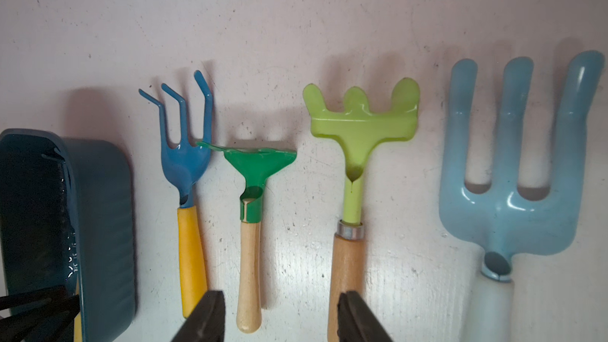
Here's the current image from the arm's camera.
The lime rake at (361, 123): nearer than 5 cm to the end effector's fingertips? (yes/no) no
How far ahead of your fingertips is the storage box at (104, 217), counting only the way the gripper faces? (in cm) 14.3 cm
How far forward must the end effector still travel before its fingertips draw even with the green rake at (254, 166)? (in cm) 13.2 cm
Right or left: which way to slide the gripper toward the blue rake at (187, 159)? left
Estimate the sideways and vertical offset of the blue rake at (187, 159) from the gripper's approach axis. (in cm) left by 9.8 cm; down by 2.1 cm
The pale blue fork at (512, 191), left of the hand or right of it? right
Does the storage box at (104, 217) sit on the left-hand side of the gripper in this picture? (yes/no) yes
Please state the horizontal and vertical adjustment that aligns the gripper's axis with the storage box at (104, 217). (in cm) left by 18.5 cm; down by 7.4 cm
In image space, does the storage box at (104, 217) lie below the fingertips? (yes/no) no
